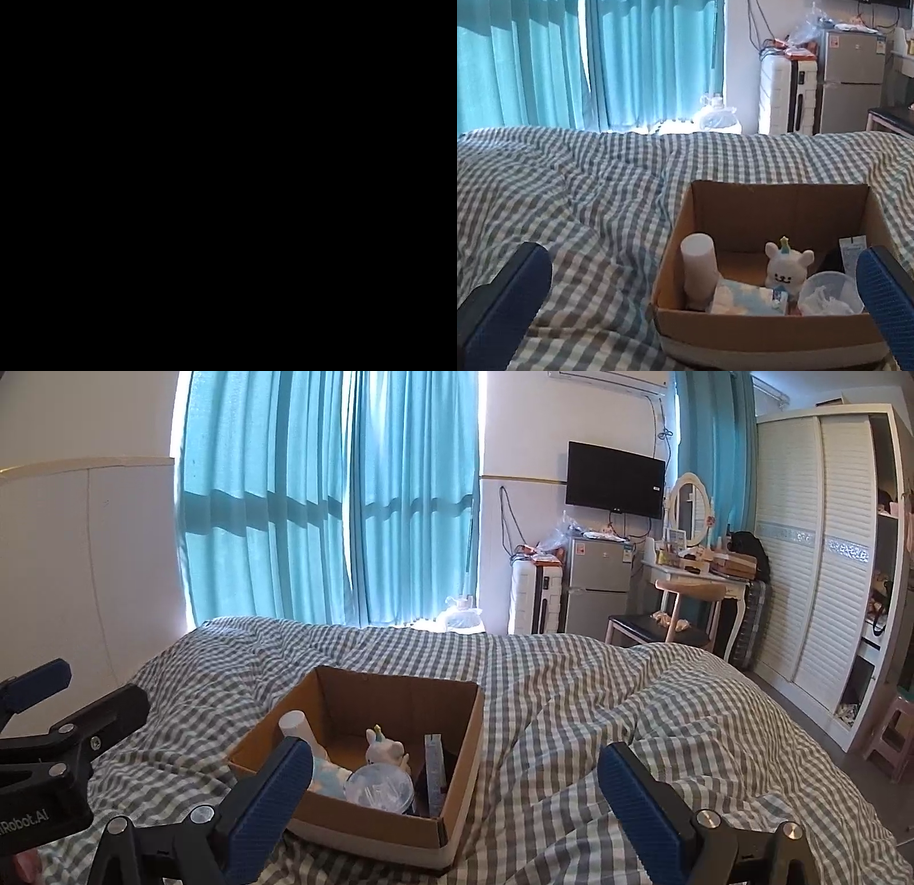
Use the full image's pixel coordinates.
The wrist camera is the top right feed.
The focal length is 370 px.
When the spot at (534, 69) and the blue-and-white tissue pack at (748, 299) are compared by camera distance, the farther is the spot at (534, 69).
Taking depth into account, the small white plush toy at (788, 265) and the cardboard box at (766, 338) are 11.3 cm apart.
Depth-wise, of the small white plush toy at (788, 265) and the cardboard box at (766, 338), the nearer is the cardboard box.
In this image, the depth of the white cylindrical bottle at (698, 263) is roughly 35.4 cm.
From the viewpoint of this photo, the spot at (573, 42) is 212.6 cm away.
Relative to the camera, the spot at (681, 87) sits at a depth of 250.1 cm.
